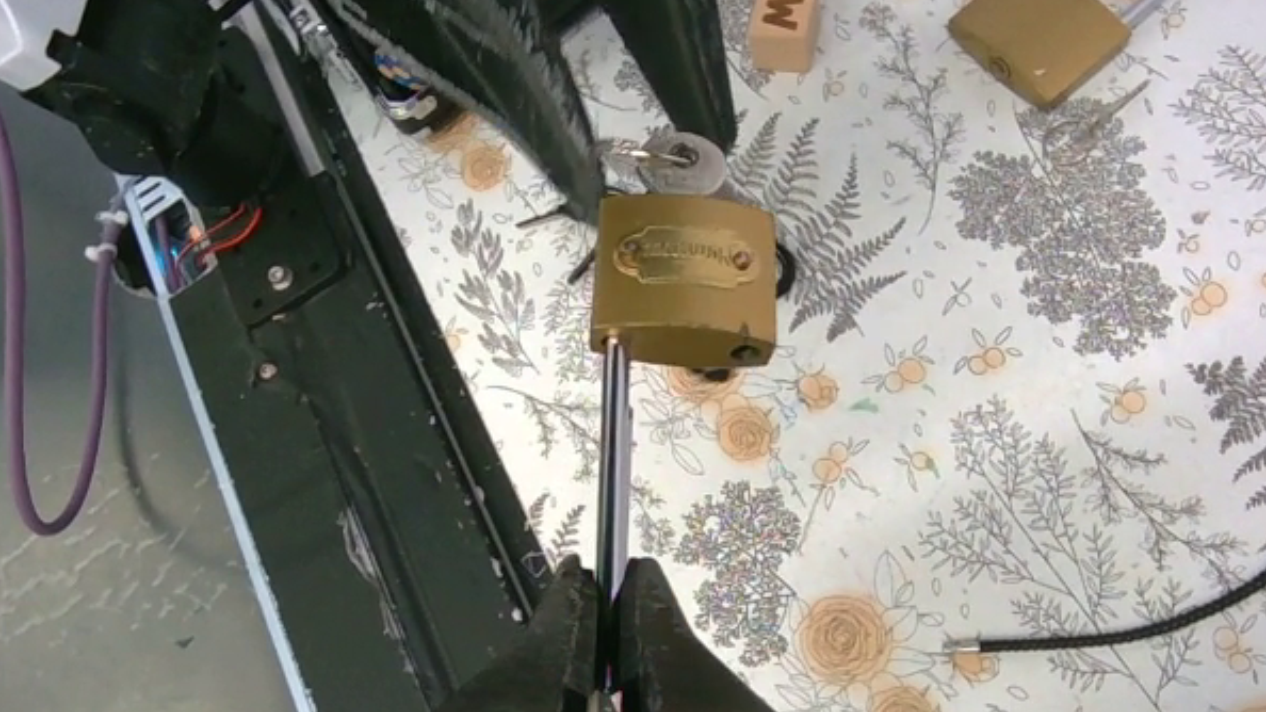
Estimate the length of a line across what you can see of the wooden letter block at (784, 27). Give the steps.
Real span ≈ 3.3 cm
Edge pixels: (749, 27), (817, 27)
Span in pixels = 817 - 749 = 68 px
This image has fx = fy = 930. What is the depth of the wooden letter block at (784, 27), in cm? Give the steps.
Depth = focal length × real span / span in pixels = 930 × 3.3 / 68 = 45.1 cm
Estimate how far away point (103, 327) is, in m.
0.55
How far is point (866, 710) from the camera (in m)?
0.41
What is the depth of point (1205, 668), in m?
0.38
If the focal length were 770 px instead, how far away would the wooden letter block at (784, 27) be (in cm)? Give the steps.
Depth = focal length × real span / span in pixels = 770 × 3.3 / 68 = 37.4 cm
